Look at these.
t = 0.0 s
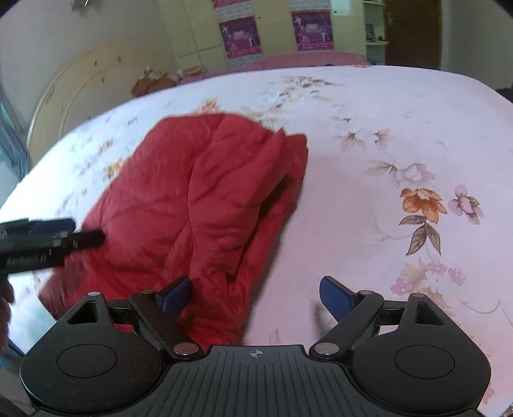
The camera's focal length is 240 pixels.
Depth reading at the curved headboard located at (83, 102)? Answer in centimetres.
approx. 113.8 centimetres

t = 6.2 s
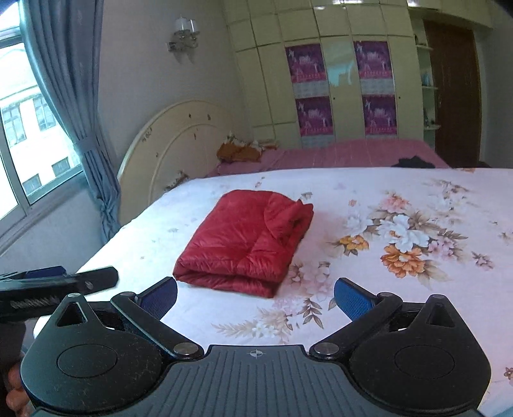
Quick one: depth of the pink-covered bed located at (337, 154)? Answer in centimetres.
approx. 179.9 centimetres

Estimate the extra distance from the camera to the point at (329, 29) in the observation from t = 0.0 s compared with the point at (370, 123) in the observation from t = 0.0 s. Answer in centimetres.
approx. 135.6 centimetres

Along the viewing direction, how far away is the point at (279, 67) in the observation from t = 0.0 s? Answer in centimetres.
approx. 146.9 centimetres

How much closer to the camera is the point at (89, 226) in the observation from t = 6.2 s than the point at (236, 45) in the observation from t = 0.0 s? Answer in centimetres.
103.9 centimetres

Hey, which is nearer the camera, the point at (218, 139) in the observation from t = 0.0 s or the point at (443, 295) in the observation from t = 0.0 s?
the point at (443, 295) in the observation from t = 0.0 s

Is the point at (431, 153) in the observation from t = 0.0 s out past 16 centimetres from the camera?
yep

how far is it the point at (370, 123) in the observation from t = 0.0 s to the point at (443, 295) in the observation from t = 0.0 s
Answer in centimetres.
approx. 30.3 centimetres

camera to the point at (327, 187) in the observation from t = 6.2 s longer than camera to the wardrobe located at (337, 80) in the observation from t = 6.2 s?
nope

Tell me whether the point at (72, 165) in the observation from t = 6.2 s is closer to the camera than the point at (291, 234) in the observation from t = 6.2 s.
nope

